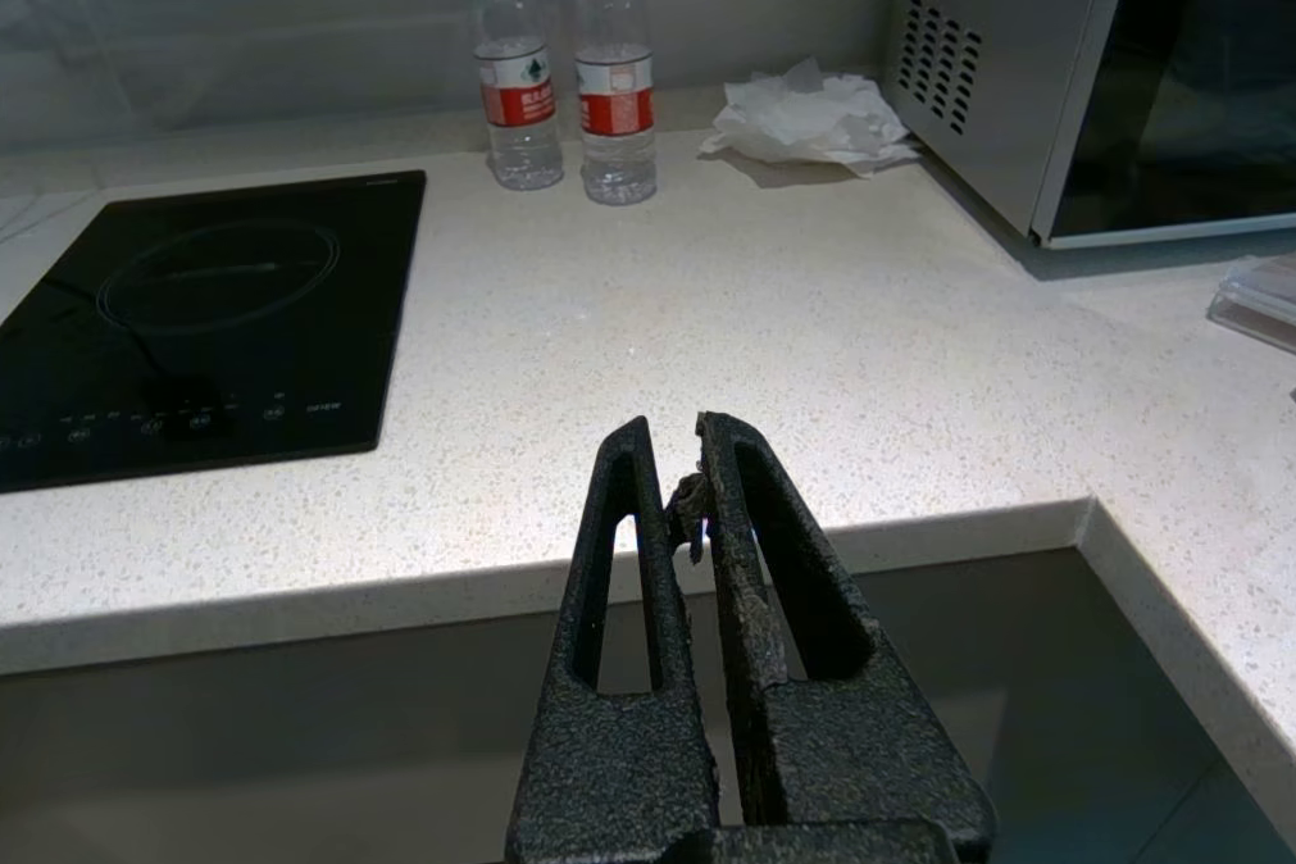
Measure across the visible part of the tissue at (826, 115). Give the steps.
Real span ~ 17.6 cm
Endpoints: (727, 100), (907, 129)
Span in the image = sqrt((907 - 727)**2 + (129 - 100)**2) = 182 px
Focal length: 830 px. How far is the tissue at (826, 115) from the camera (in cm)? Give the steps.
Depth = focal length * real span / span in the image = 830 * 17.6 / 182 = 80.3 cm
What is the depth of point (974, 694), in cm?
59.6
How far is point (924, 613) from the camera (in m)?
0.51
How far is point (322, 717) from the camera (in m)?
0.52
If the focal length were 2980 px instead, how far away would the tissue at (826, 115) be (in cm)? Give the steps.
Depth = focal length * real span / span in the image = 2980 * 17.6 / 182 = 288.2 cm
